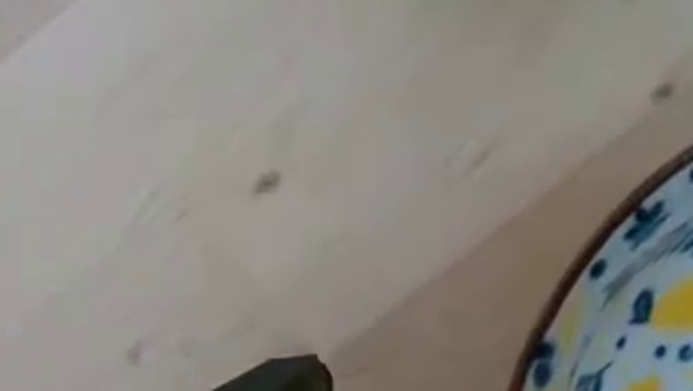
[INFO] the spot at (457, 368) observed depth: 147 mm
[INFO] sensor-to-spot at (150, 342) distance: 161 mm
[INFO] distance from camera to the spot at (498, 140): 145 mm
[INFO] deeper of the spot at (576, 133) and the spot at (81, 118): The spot at (81, 118)
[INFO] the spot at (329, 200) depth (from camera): 153 mm
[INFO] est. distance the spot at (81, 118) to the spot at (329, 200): 56 mm
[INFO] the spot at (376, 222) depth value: 151 mm
